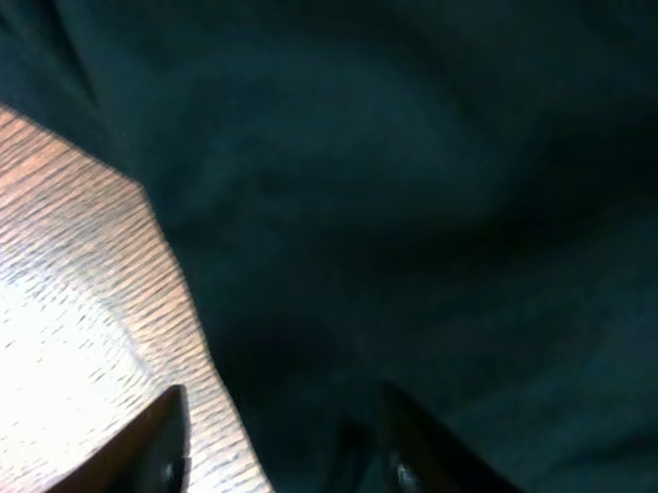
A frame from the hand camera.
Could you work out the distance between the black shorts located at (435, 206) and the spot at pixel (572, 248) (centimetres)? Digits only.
4.4
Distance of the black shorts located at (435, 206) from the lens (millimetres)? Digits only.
132
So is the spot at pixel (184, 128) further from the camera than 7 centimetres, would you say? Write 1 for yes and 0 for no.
1
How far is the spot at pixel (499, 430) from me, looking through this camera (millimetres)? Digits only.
142
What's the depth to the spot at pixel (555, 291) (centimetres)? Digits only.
14.0
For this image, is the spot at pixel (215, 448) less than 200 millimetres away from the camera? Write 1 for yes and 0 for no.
1
